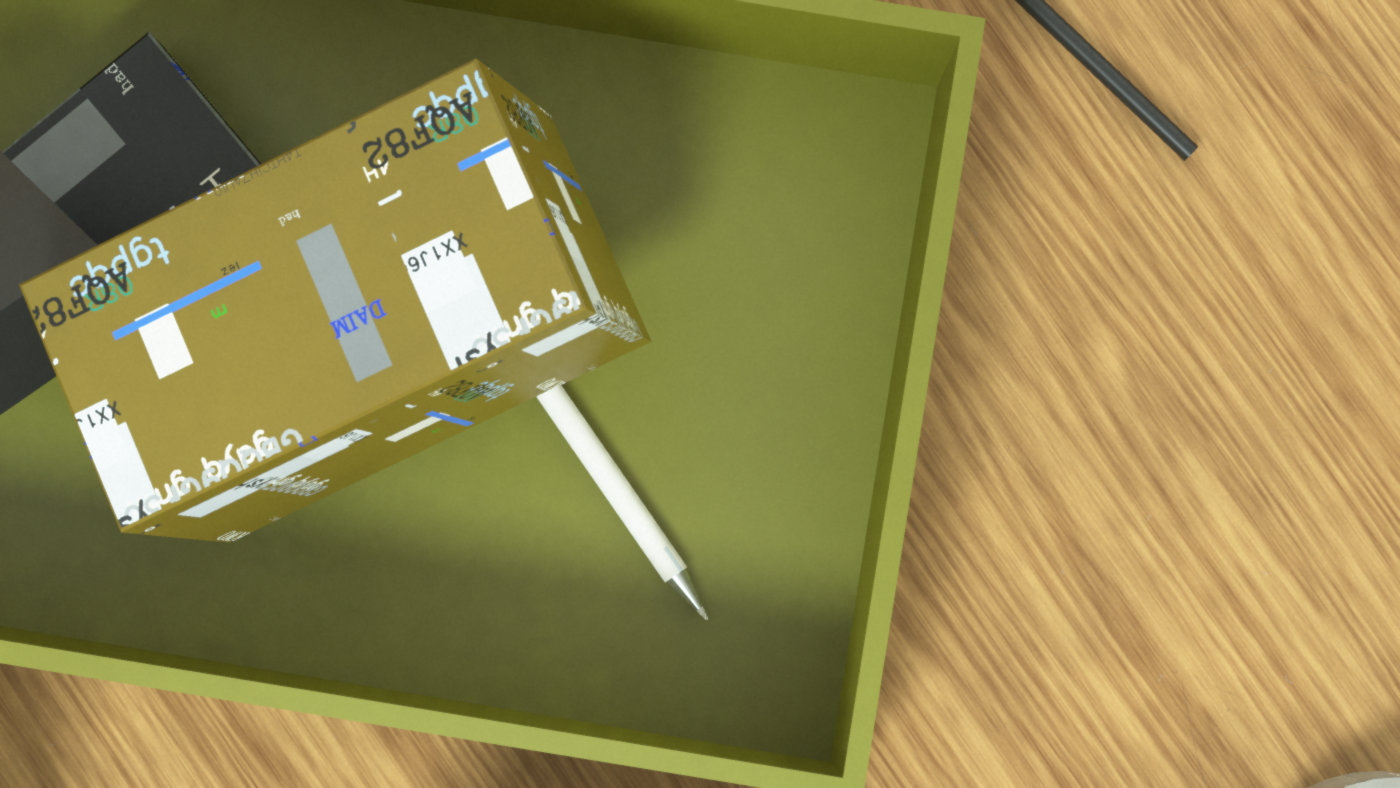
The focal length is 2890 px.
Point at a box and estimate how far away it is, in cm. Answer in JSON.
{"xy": [334, 310], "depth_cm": 68.1}
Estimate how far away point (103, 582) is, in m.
0.794
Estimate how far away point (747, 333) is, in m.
0.798
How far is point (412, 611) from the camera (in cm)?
79.3
